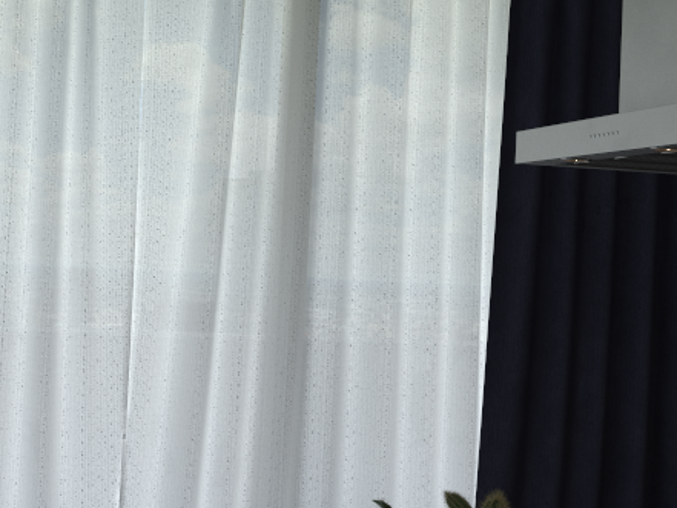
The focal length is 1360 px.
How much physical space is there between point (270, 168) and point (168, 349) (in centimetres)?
53

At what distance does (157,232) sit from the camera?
338 cm

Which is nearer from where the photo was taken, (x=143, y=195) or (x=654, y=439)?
(x=143, y=195)

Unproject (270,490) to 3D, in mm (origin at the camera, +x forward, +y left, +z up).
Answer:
(3453, 171, -592)

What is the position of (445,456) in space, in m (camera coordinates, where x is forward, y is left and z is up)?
(3.63, -0.28, -0.53)

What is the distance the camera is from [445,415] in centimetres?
363

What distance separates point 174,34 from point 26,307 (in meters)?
0.77

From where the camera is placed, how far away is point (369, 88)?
3.57 m

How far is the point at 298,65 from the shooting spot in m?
3.46

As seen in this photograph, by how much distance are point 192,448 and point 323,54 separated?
1.05 metres

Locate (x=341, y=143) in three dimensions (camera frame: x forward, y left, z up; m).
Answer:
(3.50, -0.01, 0.29)

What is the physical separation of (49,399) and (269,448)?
57 centimetres

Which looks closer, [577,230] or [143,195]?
[143,195]

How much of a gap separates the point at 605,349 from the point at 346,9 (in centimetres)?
113

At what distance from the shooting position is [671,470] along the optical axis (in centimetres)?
369

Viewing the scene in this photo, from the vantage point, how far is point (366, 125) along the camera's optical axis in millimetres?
3573

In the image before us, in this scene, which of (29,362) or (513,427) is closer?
(29,362)

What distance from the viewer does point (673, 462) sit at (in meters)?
3.69

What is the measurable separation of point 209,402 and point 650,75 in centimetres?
161

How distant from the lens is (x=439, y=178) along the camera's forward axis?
357cm

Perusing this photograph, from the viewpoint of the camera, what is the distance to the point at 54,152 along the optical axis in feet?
10.7
